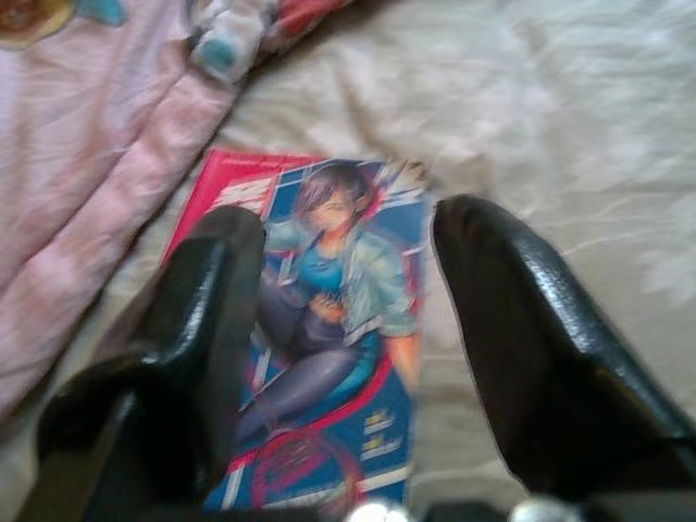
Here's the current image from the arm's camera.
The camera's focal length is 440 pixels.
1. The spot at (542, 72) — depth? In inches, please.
14.4 inches
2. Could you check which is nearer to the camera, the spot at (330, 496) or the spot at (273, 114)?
The spot at (330, 496)
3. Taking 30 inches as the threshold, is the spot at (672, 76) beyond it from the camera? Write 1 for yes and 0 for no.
0
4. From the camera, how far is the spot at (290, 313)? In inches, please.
9.0 inches
